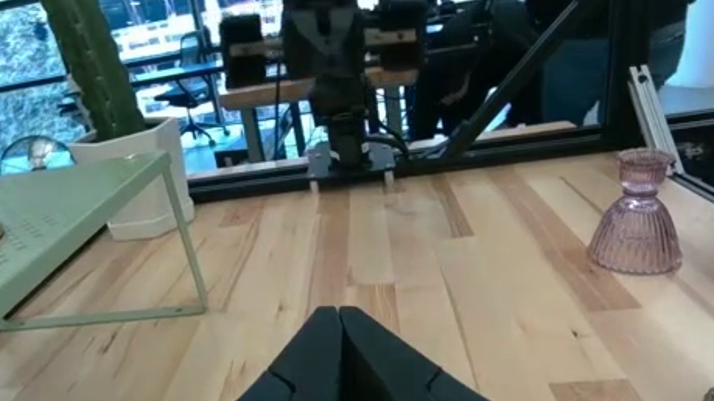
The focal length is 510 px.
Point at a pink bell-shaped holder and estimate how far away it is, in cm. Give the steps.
Pixel: (635, 247)
Edge pixels: (635, 149), (635, 274)
Size in pixels = 274 - 149 = 125 px
True size ~ 10.3 cm
Depth = focal length * true size / size in pixels = 510 * 10.3 / 125 = 42.0 cm
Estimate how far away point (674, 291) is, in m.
0.387
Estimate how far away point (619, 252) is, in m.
0.424
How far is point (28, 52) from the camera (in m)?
4.499
